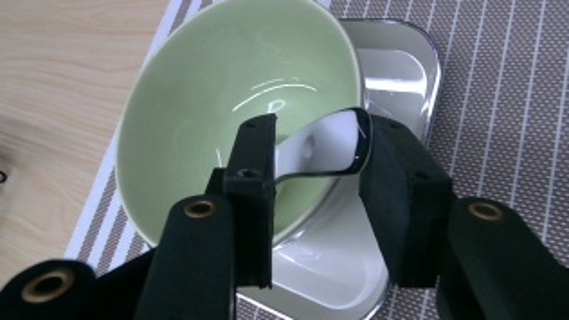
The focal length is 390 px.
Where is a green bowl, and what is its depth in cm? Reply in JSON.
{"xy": [258, 58], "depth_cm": 20.8}
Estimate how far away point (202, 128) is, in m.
0.216
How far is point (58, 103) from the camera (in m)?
0.352
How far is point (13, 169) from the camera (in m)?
0.348
